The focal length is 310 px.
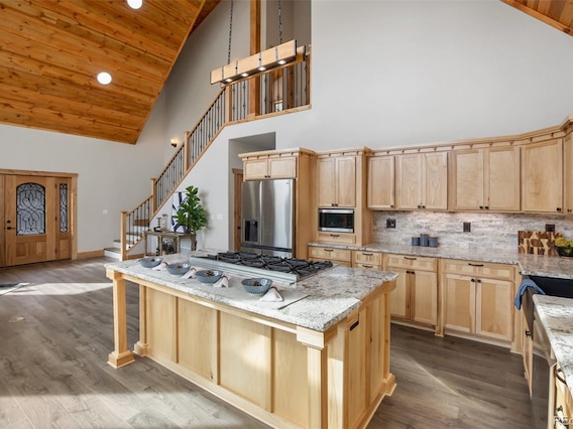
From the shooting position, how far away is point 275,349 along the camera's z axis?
6.61ft

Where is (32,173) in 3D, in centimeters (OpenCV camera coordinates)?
(-573, -92, 720)

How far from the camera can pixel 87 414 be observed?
2239 mm

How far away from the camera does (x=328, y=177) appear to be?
4.44 metres

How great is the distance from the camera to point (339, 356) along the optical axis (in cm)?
169

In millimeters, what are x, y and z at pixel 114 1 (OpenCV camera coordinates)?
(-3119, -3876, 5733)

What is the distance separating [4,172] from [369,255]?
780cm

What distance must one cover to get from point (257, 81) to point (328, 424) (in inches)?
234

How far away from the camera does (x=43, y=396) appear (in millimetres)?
2456

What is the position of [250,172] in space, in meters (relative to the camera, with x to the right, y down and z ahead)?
(-0.57, -0.67, 5.02)

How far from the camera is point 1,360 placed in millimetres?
3012

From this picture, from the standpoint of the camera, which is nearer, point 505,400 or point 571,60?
point 505,400

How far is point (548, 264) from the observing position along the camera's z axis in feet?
8.99

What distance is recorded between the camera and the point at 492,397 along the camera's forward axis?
2.32 meters

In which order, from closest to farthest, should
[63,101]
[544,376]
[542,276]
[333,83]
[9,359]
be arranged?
[544,376], [542,276], [9,359], [333,83], [63,101]

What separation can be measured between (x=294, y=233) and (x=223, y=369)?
2293 mm

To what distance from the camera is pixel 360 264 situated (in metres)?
3.95

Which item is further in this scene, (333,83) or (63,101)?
(63,101)

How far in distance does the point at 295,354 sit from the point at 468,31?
4395 mm

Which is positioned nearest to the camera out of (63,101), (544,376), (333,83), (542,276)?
(544,376)

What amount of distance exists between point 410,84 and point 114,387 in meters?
4.84

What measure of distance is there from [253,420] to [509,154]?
11.6ft

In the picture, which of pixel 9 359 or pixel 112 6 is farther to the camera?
pixel 112 6
